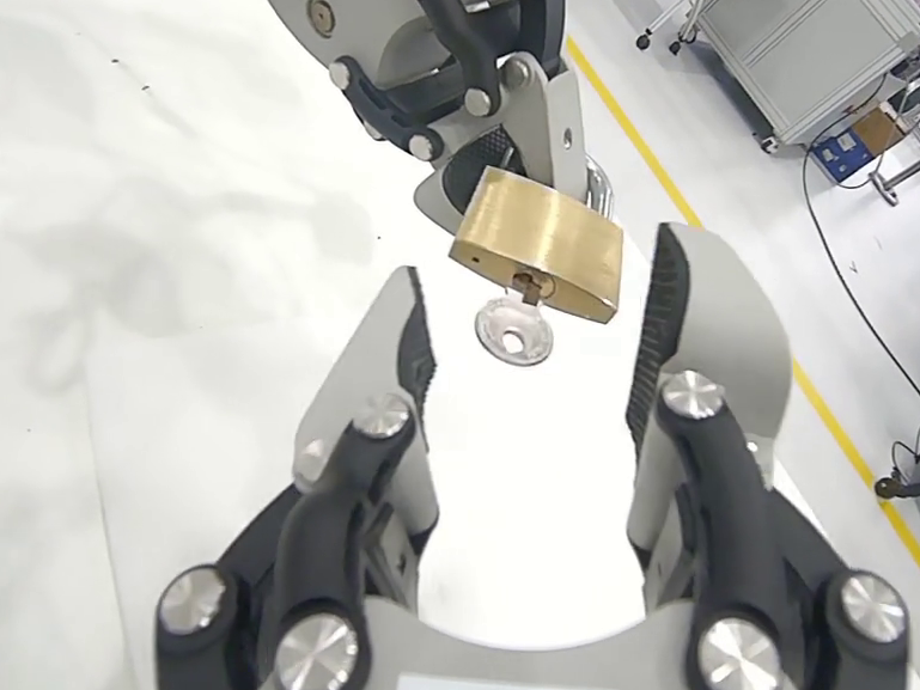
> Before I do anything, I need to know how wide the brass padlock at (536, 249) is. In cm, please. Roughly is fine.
3
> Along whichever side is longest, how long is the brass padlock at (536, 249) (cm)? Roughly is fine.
5
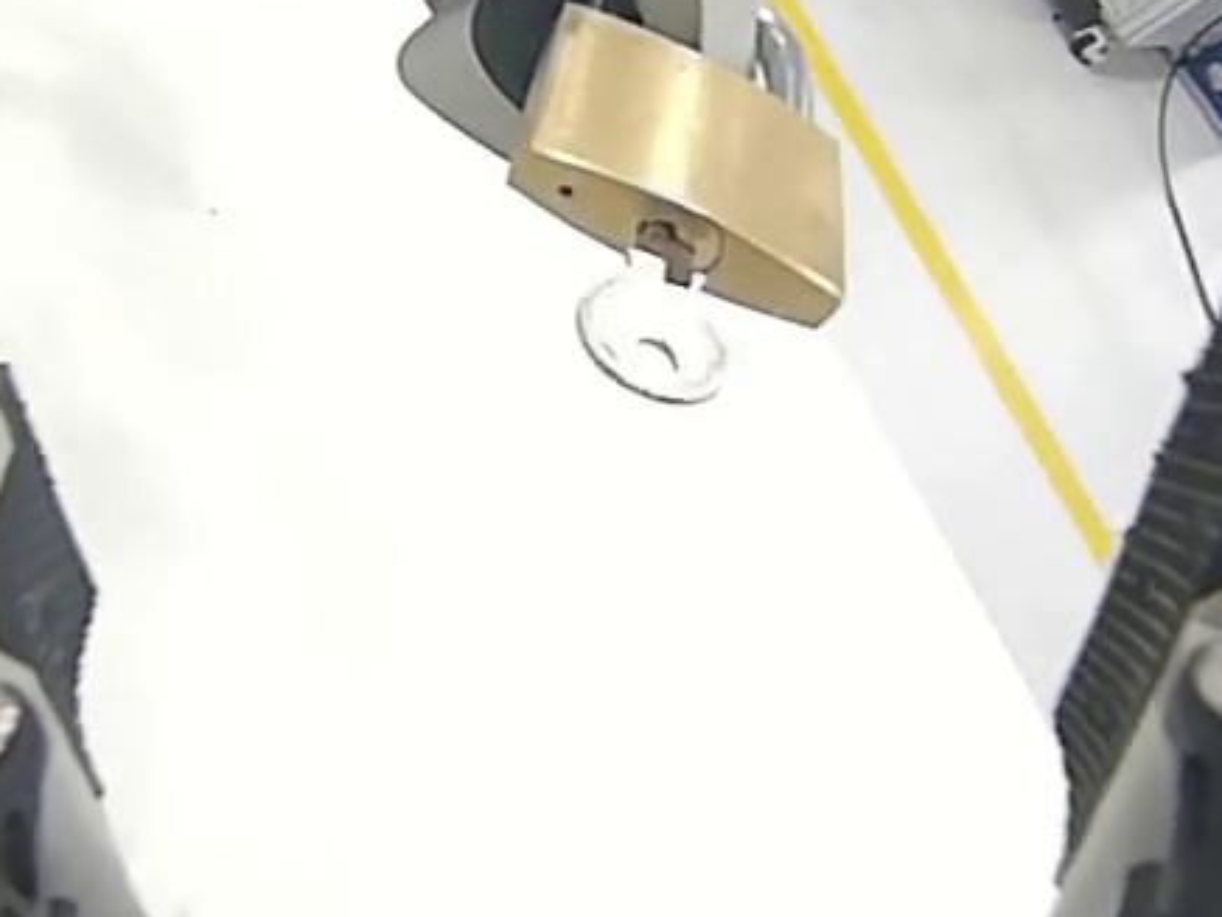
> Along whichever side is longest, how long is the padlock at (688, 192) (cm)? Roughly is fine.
5
